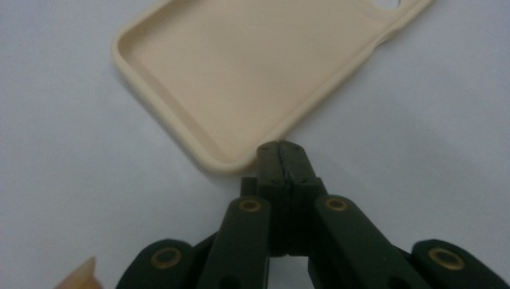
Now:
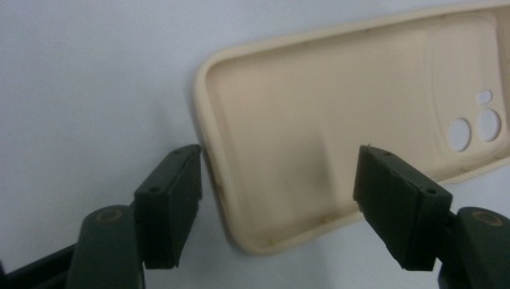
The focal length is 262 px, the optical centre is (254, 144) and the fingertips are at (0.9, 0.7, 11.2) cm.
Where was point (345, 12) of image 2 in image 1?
out of view
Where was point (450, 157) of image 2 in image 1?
[387, 17]
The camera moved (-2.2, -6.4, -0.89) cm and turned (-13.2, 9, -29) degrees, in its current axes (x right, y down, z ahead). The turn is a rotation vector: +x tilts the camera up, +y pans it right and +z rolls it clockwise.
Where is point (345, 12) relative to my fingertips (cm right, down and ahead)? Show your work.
In image 1: out of view, so can't triangulate
Depth by eye ~ 11.8 cm
Right of the camera = (x - centre x) * depth / focal length = (345 - 254) * 11.8 / 262 = 4.1 cm
Down from the camera = (y - centre y) * depth / focal length = (12 - 144) * 11.8 / 262 = -5.9 cm
Offset = (right, down, depth) - fingertips = (4.1, -5.9, 11.8) - (0.9, 0.7, 11.2) = (3.2, -6.6, 0.6) cm
Between the fingers? no
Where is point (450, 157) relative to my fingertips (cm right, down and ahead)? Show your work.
In image 1: (387, 17)
Lens distortion: small
Without the rotation = (387, 17) rotated by (13.2, -9, 29) degrees = (411, 28)
Shift in y = 28 - 157 = -129 px
Pixels from centre = 28 - 144 = -116 px
Depth = (focal length * move down - pixels from centre * move ahead) / shift = (262 * (-6.4) - (-116) * (-0.89)) / (-129) = (-1676.8 - 103.24) / (-129) = -1780.04 / (-129) = 13.8 cm
Right of the camera = (x - centre x) * depth / focal length = (450 - 254) * 13.8 / 262 = 10.3 cm
Down from the camera = (y - centre y) * depth / focal length = (157 - 144) * 13.8 / 262 = 0.7 cm
Offset = (right, down, depth) - fingertips = (10.3, 0.7, 13.8) - (0.9, 0.7, 11.2) = (9.4, 0.0, 2.6) cm
Between the fingers? no
